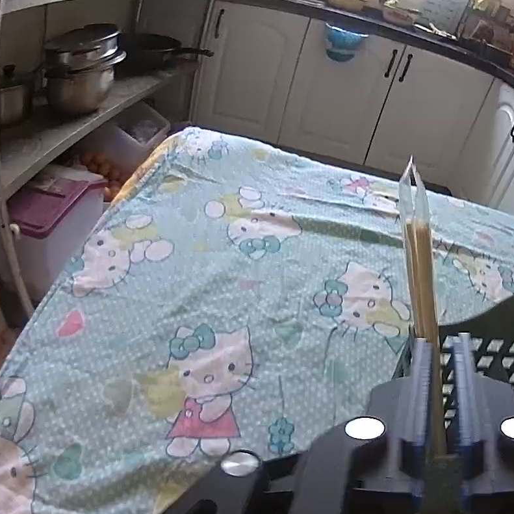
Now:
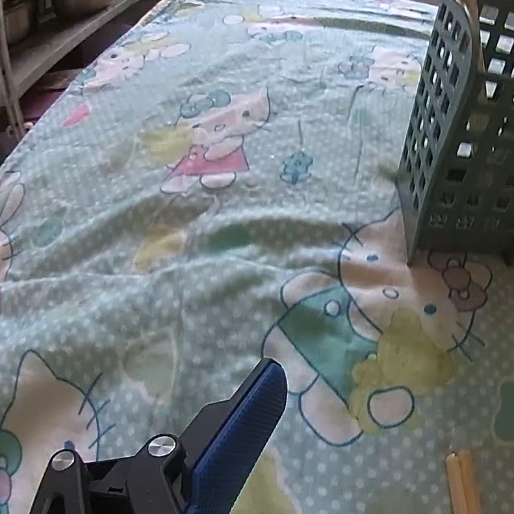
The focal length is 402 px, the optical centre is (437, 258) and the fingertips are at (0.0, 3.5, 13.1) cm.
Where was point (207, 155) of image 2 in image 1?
[202, 415]
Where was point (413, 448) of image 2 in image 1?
out of view
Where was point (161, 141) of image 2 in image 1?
[157, 385]
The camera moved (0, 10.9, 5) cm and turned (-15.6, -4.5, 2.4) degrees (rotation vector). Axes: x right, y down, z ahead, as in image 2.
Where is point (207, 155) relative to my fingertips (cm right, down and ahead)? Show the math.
Match in image 1: (202, 415)
Lens distortion: too large to triangulate
Depth: about 20.9 cm
Right of the camera: about -13.9 cm
Down from the camera: about -6.2 cm
Offset = (right, down, depth) - fingertips = (-13.9, -6.2, 20.9) - (0.0, 3.5, 13.1) = (-13.9, -9.7, 7.8) cm
Would closing now pinch that exact spot? no
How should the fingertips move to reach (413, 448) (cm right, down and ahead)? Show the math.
Match in image 1: out of view, so can't triangulate
Depth: about 14.5 cm
Right of the camera: about -0.9 cm
Down from the camera: about 7.5 cm
Offset = (right, down, depth) - fingertips = (-0.9, 7.5, 14.5) - (0.0, 3.5, 13.1) = (-0.9, 4.0, 1.4) cm
Would closing now pinch that exact spot? no
